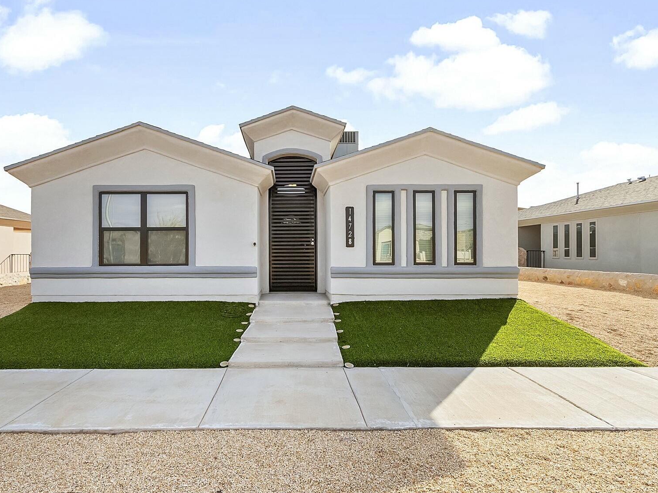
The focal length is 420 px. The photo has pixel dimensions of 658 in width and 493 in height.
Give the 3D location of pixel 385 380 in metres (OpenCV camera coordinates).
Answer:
(0.74, 1.79, 5.82)

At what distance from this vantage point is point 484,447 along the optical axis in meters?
4.02

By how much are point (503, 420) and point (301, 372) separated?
2.67 metres

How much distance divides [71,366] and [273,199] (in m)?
6.56

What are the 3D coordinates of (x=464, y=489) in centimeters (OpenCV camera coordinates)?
(101, 182, 334)

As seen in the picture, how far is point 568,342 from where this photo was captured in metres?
7.59

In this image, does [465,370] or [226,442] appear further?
[465,370]

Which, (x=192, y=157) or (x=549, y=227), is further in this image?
(x=549, y=227)

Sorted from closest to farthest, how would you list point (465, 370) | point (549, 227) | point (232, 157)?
point (465, 370), point (232, 157), point (549, 227)

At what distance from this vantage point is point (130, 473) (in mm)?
3339

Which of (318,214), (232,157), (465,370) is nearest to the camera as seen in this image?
(465,370)

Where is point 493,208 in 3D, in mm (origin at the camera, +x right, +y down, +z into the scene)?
(3888, -934, 10377)

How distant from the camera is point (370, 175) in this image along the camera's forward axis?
10065 mm

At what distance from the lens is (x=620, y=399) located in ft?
17.5

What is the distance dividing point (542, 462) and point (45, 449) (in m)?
4.35

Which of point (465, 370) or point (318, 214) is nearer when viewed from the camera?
point (465, 370)

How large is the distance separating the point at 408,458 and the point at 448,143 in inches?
308

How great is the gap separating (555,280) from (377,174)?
436 inches

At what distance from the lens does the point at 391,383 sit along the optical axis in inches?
224

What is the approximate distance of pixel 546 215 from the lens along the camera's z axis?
2194 cm

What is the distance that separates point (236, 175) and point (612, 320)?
865 cm

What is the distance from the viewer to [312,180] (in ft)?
35.8

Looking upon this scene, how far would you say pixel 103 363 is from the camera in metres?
6.17
